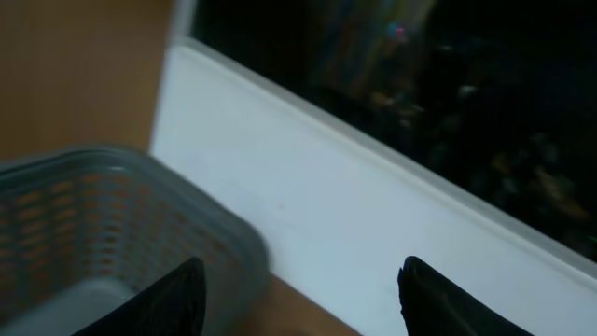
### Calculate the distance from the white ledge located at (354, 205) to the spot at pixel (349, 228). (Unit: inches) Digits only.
1.9

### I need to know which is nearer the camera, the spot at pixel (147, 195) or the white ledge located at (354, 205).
spot at pixel (147, 195)

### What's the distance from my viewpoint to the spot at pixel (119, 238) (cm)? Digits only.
47.2

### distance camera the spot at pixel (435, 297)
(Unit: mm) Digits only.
70

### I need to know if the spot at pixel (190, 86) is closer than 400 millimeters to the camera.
no

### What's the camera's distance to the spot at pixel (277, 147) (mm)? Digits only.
590

